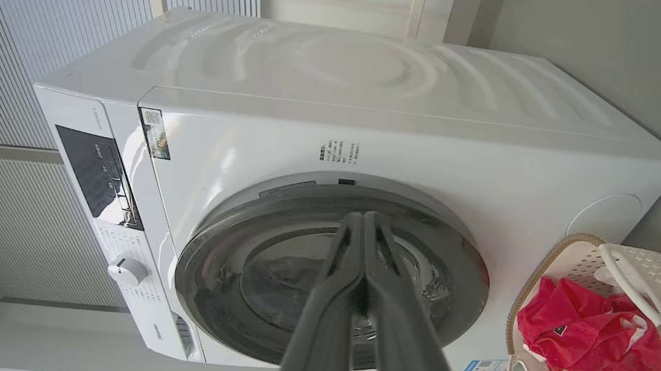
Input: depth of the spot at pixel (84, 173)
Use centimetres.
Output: 45.6 centimetres
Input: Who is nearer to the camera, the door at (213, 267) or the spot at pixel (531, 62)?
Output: The door at (213, 267)
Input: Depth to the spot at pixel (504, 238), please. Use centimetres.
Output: 47.6 centimetres
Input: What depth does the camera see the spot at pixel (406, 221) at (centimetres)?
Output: 42.5 centimetres
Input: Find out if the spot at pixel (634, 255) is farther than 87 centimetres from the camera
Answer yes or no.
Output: No
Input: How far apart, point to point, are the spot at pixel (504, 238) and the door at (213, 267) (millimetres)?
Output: 407 millimetres
